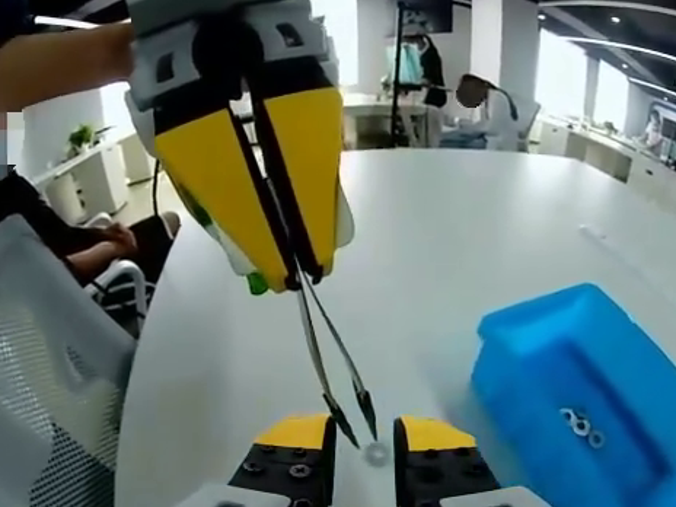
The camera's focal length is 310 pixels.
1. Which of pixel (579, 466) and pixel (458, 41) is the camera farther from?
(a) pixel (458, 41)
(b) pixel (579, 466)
a
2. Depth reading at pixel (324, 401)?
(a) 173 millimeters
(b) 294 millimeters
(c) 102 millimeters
a
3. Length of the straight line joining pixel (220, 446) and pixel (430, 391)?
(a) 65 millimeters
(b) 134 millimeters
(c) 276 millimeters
b
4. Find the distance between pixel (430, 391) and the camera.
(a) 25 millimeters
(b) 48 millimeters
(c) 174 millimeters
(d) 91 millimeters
c
